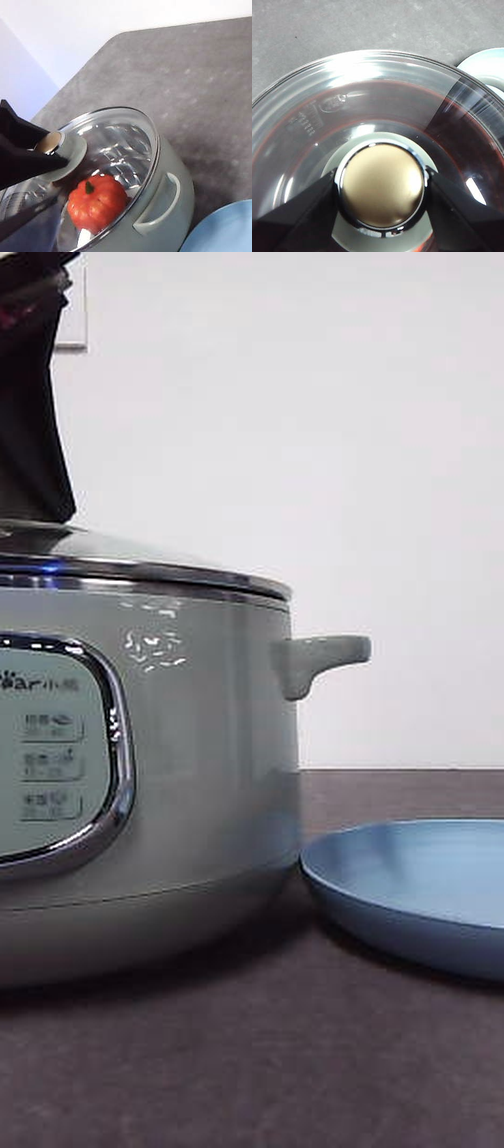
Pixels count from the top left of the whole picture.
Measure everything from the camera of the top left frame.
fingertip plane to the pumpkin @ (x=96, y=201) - 23.9 centimetres
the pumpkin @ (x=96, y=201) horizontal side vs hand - Left
